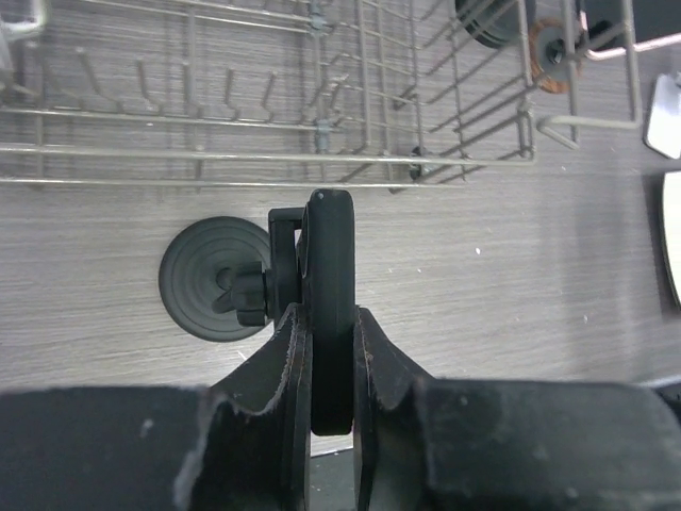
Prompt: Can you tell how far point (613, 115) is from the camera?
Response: About 56.1 cm

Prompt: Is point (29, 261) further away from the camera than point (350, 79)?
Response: No

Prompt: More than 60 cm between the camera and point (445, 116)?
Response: No

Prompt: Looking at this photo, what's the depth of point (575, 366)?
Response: About 52.3 cm

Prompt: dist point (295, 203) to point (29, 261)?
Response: About 22.4 cm

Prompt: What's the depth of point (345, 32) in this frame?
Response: About 42.8 cm

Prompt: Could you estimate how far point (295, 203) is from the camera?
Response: About 40.5 cm

